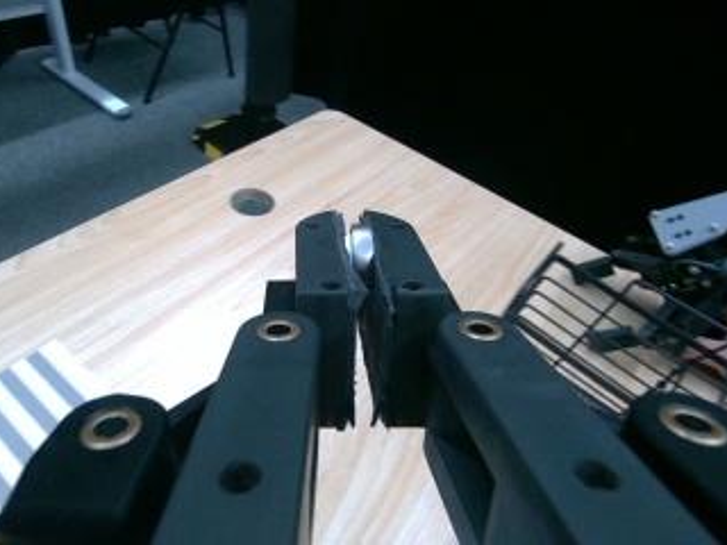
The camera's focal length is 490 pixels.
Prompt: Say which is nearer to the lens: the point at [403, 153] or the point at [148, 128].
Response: The point at [403, 153]

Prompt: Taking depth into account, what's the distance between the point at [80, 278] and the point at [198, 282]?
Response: 10.5 cm

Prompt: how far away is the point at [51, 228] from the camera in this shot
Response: 130.3 cm

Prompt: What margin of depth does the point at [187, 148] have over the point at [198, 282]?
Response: 123.6 cm

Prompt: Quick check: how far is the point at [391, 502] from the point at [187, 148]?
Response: 159.8 cm

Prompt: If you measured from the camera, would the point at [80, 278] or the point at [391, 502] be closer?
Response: The point at [391, 502]

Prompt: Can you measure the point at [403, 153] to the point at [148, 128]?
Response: 138.5 cm

